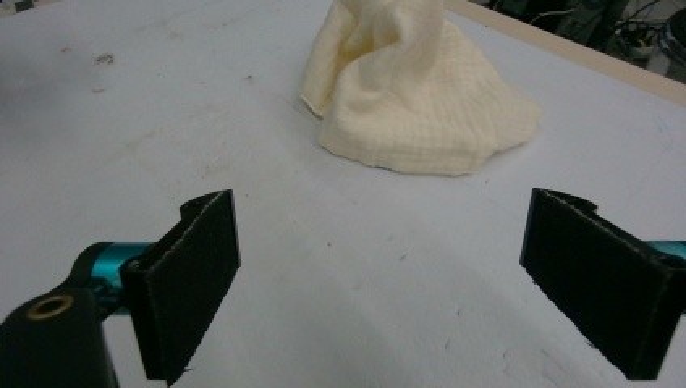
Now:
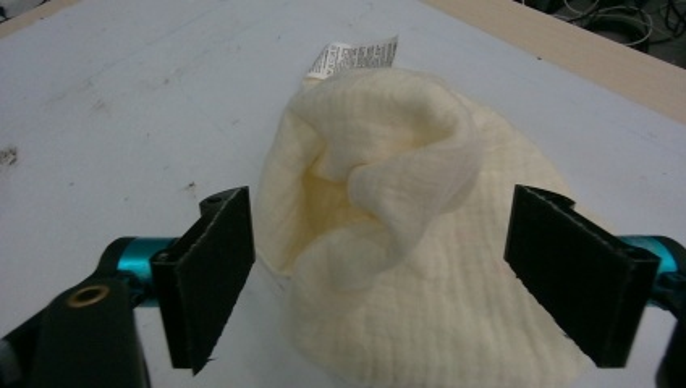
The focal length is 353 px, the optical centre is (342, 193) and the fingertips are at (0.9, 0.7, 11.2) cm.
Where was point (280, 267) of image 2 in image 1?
[318, 107]
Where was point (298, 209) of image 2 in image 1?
[334, 66]
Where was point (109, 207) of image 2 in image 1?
[188, 87]
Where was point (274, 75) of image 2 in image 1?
[305, 25]
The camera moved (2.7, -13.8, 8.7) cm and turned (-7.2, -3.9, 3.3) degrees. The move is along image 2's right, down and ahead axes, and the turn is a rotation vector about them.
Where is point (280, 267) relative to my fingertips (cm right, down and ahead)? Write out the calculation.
Same point in image 1: (318, 107)
Lens distortion: small
With the camera's turn undone = (318, 107) rotated by (7.2, 3.9, -3.3) degrees = (335, 60)
Disparity in y = 60 - 267 = -207 px
Pixels from centre = 60 - 193 = -133 px
Depth = (focal length * move down - pixels from centre * move ahead) / disparity = (353 * (-13.8) - (-133) * 8.7) / (-207) = (-4871.4 - (-1157.1)) / (-207) = -3714.3 / (-207) = 17.9 cm
Right of the camera = (x - centre x) * depth / focal length = (280 - 342) * 17.9 / 353 = -3.1 cm
Down from the camera = (y - centre y) * depth / focal length = (267 - 193) * 17.9 / 353 = 3.8 cm
From the fingertips = (right, down, depth) - fingertips = (-3.1, 3.8, 17.9) - (0.9, 0.7, 11.2) = (-4.0, 3.1, 6.7) cm
Would closing now pinch that exact spot? no
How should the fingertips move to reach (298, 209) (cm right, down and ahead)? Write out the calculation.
Same point in image 1: (334, 66)
Lens distortion: small
With the camera's turn undone = (334, 66) rotated by (7.2, 3.9, -3.3) degrees = (349, 13)
Disparity in y = 13 - 209 = -196 px
Pixels from centre = 13 - 193 = -180 px
Depth = (focal length * move down - pixels from centre * move ahead) / disparity = (353 * (-13.8) - (-180) * 8.7) / (-196) = (-4871.4 - (-1566)) / (-196) = -3305.4 / (-196) = 16.9 cm
Right of the camera = (x - centre x) * depth / focal length = (298 - 342) * 16.9 / 353 = -2.1 cm
Down from the camera = (y - centre y) * depth / focal length = (209 - 193) * 16.9 / 353 = 0.8 cm
From the fingertips = (right, down, depth) - fingertips = (-2.1, 0.8, 16.9) - (0.9, 0.7, 11.2) = (-3.0, 0.1, 5.7) cm
Would closing now pinch that exact spot? no
